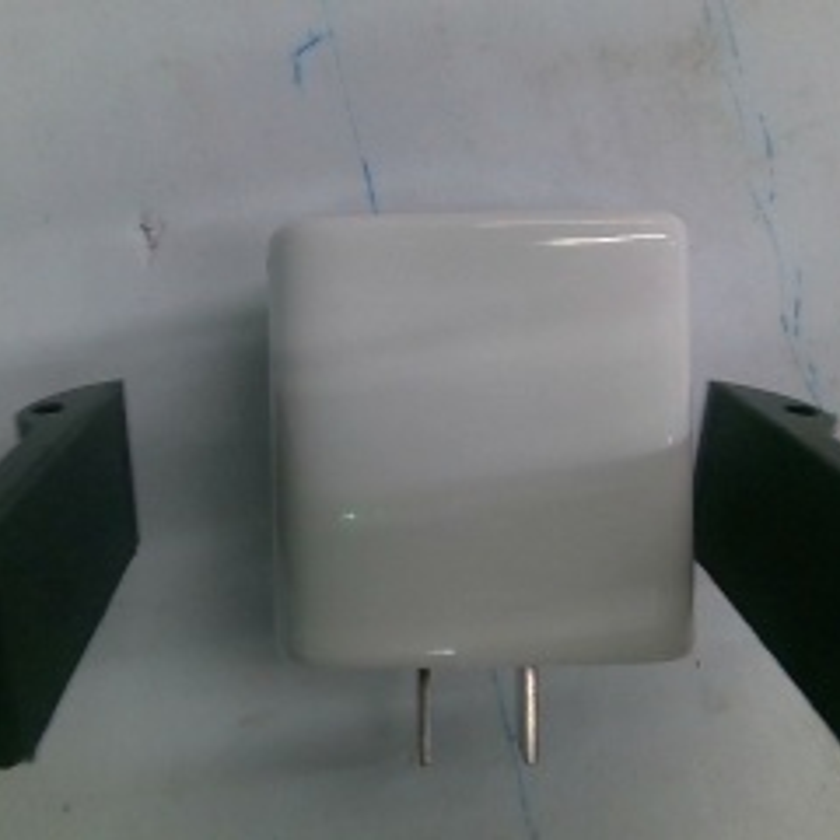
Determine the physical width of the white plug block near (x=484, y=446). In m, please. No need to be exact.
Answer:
0.04 m
